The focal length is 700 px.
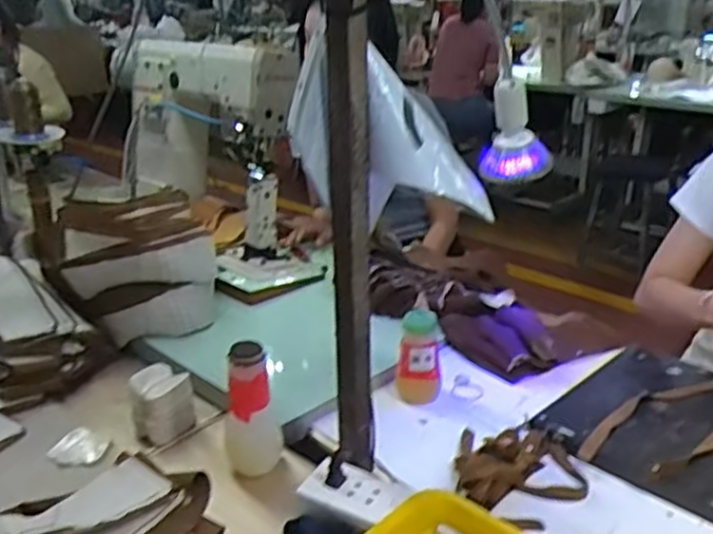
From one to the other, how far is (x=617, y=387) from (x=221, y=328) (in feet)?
2.08

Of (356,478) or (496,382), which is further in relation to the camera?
(496,382)

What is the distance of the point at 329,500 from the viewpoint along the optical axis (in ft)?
2.55

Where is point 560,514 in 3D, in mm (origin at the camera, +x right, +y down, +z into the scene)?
(230, 279, 794)

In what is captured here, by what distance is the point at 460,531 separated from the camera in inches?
29.68

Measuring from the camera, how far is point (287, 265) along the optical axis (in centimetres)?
141.0

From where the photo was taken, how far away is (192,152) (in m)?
1.56

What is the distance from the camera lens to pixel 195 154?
1572 millimetres

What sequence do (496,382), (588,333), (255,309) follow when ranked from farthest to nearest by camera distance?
(255,309) → (588,333) → (496,382)

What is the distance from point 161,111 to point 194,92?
0.08m

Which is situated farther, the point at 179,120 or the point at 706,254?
the point at 179,120

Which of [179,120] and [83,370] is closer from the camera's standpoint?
[83,370]

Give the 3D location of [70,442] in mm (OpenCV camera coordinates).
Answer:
(-372, 229, 917)

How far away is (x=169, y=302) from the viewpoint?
1.13 m

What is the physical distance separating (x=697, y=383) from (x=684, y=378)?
0.03 meters

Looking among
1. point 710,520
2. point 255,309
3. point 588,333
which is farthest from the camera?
point 255,309

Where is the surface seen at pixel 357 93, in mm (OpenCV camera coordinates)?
(1, -169, 686)

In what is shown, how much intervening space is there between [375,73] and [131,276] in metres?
0.61

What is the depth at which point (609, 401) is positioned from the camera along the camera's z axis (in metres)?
0.98

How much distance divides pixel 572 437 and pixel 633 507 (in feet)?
0.37

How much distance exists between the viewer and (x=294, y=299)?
1.38 m

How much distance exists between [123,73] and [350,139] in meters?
0.95

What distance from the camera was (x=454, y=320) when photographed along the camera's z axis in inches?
43.34
